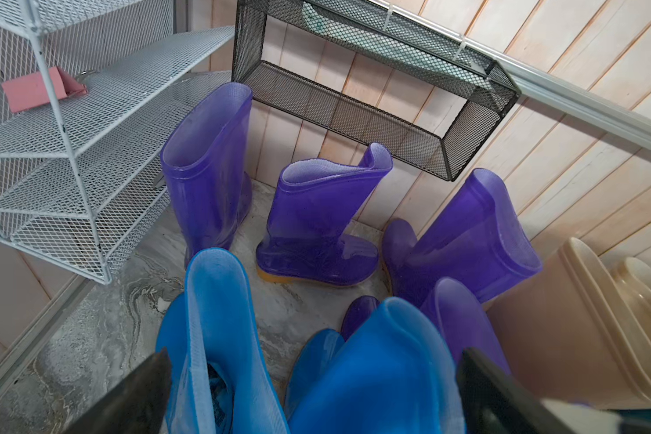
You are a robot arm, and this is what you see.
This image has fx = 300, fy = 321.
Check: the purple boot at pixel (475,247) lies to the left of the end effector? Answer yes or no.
No
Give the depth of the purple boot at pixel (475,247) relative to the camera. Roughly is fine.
36 cm
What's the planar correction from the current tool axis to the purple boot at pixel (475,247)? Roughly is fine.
Right by 20 cm; down by 13 cm
